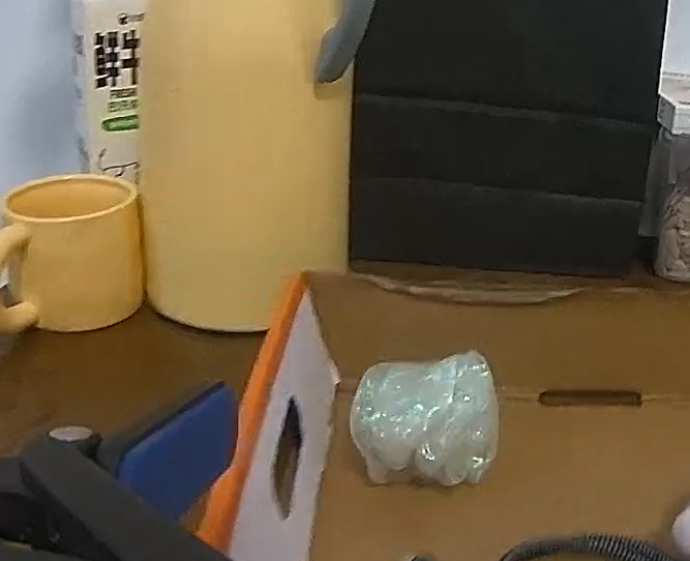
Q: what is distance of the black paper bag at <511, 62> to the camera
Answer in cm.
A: approximately 54.2 centimetres
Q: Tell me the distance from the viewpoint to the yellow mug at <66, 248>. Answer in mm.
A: approximately 455 millimetres
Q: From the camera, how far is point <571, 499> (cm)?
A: approximately 34.2 centimetres
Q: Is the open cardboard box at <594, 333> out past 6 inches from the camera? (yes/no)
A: yes
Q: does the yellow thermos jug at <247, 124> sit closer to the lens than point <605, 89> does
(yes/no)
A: yes
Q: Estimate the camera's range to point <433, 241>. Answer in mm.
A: approximately 597 millimetres
